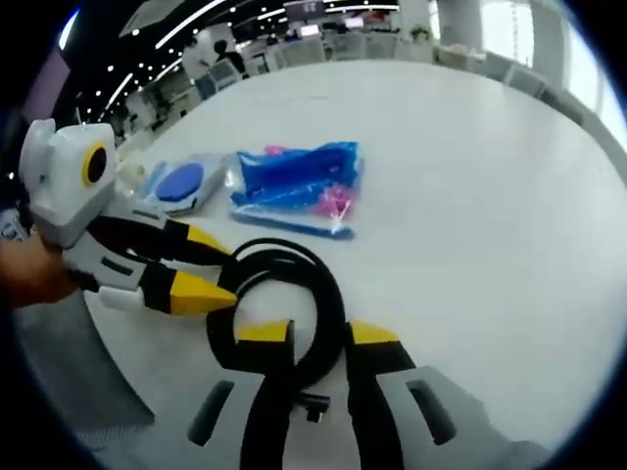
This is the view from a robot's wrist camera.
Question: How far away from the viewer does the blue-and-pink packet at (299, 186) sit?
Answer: It's roughly 7.3 in from the lens.

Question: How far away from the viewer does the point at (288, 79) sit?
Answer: It's roughly 23.4 in from the lens.

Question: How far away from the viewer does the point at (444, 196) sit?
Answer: It's roughly 6.5 in from the lens.

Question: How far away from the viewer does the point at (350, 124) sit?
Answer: It's roughly 10.7 in from the lens.

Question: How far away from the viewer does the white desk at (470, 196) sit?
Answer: It's roughly 6.2 in from the lens.

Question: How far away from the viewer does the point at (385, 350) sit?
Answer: It's roughly 2.9 in from the lens.

